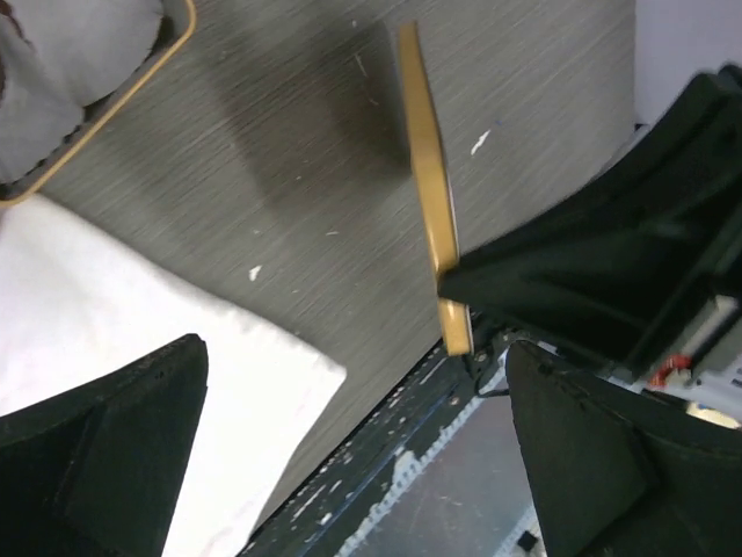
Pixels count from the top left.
the gold tin at (x=45, y=174) approach depth from the jaw tips (centimetres) ... 7.2
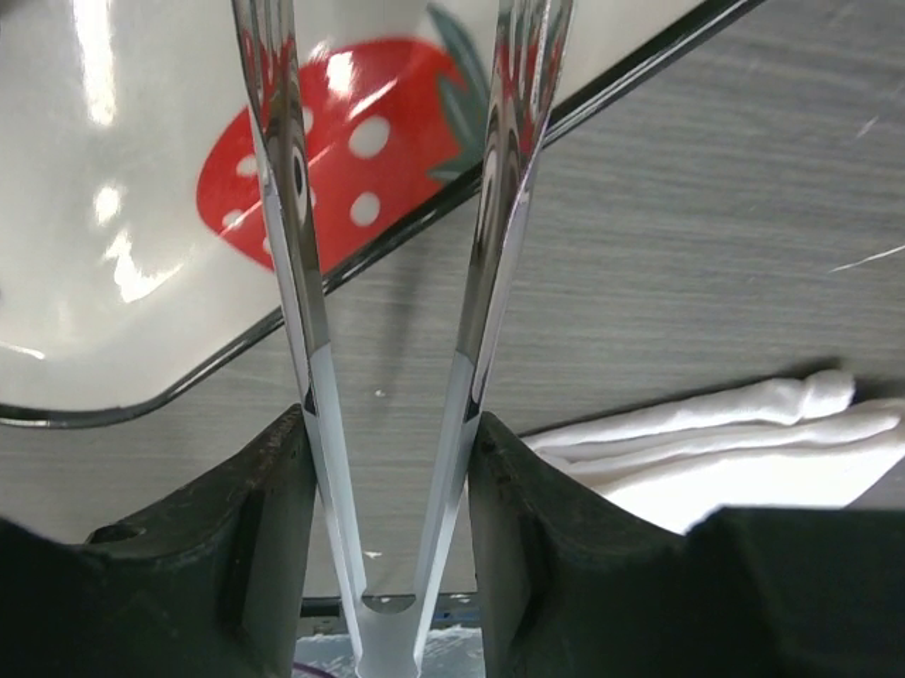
the white strawberry-print tray at (x=82, y=170) approach depth from the jaw tips (centimetres) ... 2.9
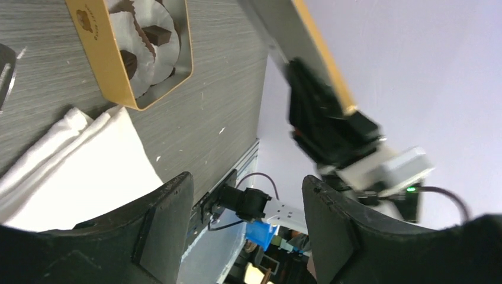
the gold tin at (x=107, y=59) approach depth from the jaw tips (centimetres) ... 14.5
